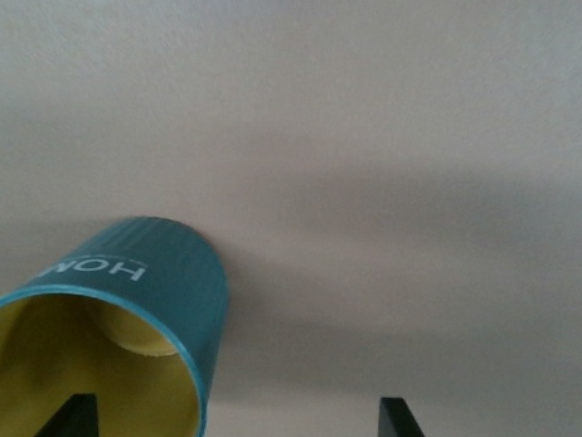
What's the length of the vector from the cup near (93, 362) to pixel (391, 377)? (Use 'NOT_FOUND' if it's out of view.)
Approximately 14.6 centimeters

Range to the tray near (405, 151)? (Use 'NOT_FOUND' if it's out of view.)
NOT_FOUND

